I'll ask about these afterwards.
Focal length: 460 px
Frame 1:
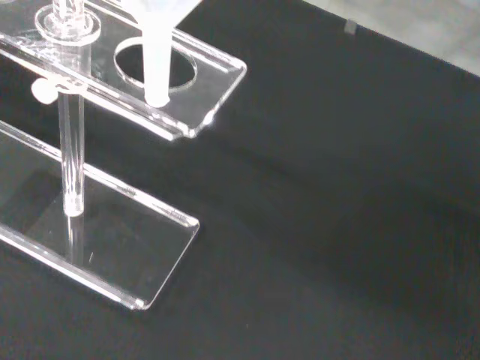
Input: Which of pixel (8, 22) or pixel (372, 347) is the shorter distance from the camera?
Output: pixel (8, 22)
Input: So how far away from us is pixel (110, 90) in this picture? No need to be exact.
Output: approx. 24 centimetres
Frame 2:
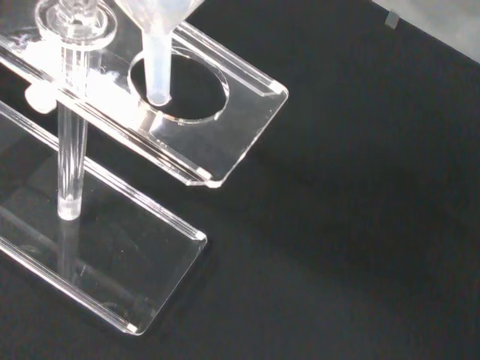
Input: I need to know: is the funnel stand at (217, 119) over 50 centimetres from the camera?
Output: no
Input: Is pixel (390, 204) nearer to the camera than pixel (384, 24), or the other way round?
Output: pixel (390, 204)
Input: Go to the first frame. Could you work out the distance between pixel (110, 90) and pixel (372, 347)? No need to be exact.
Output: approx. 30 centimetres
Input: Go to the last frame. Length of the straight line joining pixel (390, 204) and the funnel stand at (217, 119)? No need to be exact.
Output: approx. 32 centimetres
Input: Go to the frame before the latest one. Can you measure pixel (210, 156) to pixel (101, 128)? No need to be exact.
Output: approx. 12 centimetres
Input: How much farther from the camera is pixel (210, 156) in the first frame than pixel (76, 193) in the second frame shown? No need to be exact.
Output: 16 centimetres
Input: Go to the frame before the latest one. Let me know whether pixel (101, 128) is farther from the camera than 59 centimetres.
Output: no
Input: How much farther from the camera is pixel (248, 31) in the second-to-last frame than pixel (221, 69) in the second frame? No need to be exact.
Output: 44 centimetres
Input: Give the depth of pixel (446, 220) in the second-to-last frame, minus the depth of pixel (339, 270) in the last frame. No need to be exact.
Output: 11 centimetres
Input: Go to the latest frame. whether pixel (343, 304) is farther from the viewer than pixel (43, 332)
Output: yes
